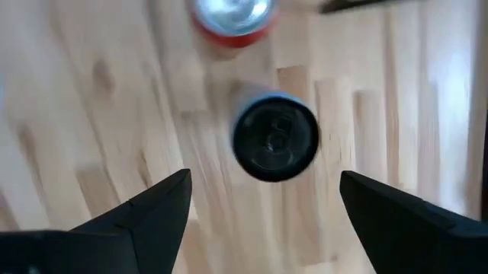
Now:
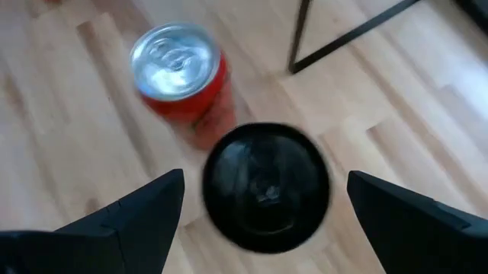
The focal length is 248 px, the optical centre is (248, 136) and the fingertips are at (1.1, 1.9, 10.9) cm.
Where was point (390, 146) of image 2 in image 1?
[363, 114]
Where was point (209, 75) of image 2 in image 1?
[255, 26]
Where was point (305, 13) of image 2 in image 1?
out of view
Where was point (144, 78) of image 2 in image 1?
[203, 0]
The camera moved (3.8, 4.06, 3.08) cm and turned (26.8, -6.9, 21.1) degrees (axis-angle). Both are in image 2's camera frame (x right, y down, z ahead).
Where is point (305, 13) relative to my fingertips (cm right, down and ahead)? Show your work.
In image 1: out of view, so can't triangulate
Depth by eye: about 18.9 cm
Right of the camera = (x - centre x) * depth / focal length = (305 - 248) * 18.9 / 248 = 4.3 cm
Down from the camera = (y - centre y) * depth / focal length = (13 - 136) * 18.9 / 248 = -9.4 cm
From the fingertips = (right, down, depth) - fingertips = (4.3, -9.4, 18.9) - (1.1, 1.9, 10.9) = (3.2, -11.3, 8.0) cm
Would closing now pinch that exact spot? no
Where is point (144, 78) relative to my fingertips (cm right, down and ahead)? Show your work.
In image 1: (203, 0)
Lens distortion: small
With the camera's turn undone = (203, 0) rotated by (-26.8, 6.9, -21.1) degrees = (216, 143)
Shift in x = 216 - 144 = 72 px
Pixels from centre = 216 - 248 = -32 px
Depth = (focal length * move right - pixels from centre * move ahead) / shift = (248 * 3.8 - (-32) * 3.08) / 72 = (942.4 - (-98.56)) / 72 = 1040.96 / 72 = 14.5 cm
Right of the camera = (x - centre x) * depth / focal length = (144 - 248) * 14.5 / 248 = -6.1 cm
Down from the camera = (y - centre y) * depth / focal length = (78 - 136) * 14.5 / 248 = -3.4 cm
From the fingertips = (right, down, depth) - fingertips = (-6.1, -3.4, 14.5) - (1.1, 1.9, 10.9) = (-7.2, -5.3, 3.6) cm
Would closing now pinch that exact spot? no
